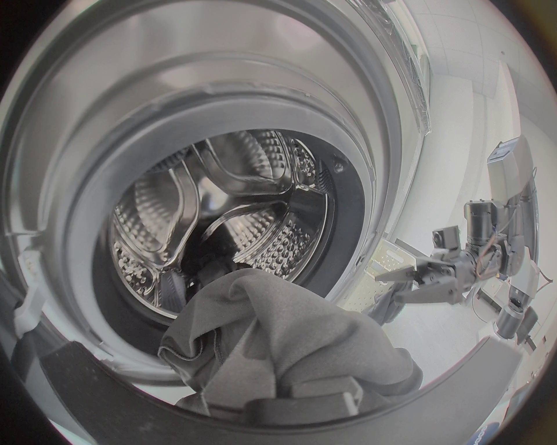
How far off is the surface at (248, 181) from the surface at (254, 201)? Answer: 6.3 centimetres
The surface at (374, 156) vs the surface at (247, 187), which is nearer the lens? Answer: The surface at (374, 156)
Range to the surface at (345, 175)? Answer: 14.0 centimetres
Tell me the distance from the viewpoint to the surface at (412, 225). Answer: 169.6 centimetres
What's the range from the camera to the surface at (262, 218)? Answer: 47.5 centimetres
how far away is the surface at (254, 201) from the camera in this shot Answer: 42.1 centimetres
